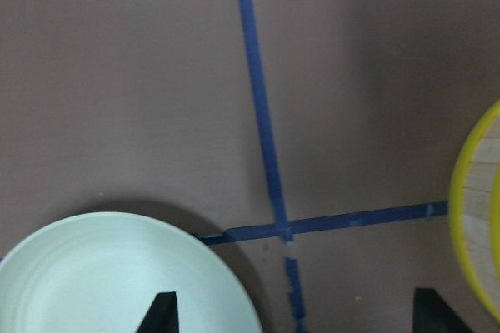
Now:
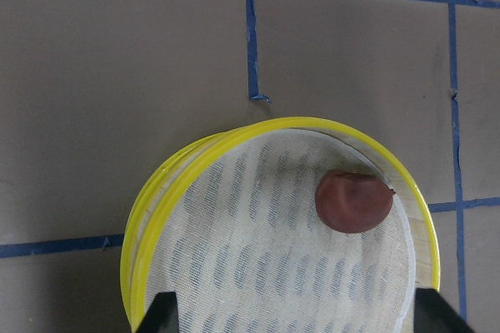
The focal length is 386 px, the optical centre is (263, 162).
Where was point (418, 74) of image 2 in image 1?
out of view
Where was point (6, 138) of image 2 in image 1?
[317, 100]
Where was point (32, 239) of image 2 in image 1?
[352, 210]
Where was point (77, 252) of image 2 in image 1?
[399, 224]
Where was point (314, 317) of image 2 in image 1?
out of view
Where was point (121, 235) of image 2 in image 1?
[445, 203]
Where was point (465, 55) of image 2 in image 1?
out of view
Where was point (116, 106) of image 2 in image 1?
[429, 50]
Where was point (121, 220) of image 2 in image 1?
[444, 185]
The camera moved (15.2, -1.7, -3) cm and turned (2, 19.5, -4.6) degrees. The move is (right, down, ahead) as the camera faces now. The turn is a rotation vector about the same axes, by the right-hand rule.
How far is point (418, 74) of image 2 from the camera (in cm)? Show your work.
Same point in image 1: out of view, so can't triangulate
Estimated depth ≈ 43.0 cm
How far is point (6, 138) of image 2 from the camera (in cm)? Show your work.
Same point in image 1: (317, 100)
Lens distortion: small
With the camera's turn undone = (317, 100) rotated by (-2, -19.5, 4.6) degrees = (189, 113)
Shift in x = 189 - 6 = 183 px
Pixels from centre = 189 - 263 = -74 px
Depth = (focal length * move right - pixels from centre * move ahead) / shift = (386 * 15.2 - (-74) * (-3)) / 183 = (5867.2 - 222) / 183 = 5645.2 / 183 = 30.8 cm
